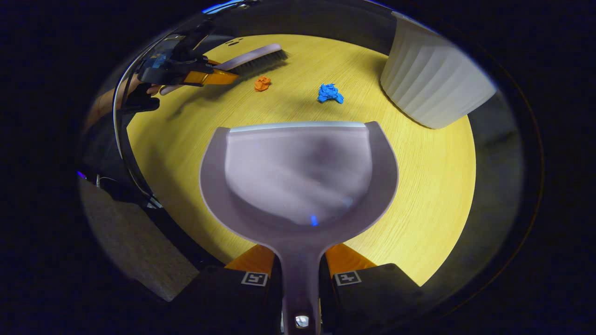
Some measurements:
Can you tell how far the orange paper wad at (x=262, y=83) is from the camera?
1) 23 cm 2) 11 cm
1) 23 cm
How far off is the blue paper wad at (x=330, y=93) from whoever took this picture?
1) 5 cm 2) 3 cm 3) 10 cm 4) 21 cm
4) 21 cm
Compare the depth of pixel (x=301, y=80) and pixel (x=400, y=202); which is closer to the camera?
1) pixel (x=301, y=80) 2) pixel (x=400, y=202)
2) pixel (x=400, y=202)
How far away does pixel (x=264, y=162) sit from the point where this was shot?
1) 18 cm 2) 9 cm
1) 18 cm
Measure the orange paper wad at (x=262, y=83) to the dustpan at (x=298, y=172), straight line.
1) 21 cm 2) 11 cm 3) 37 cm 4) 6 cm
1) 21 cm
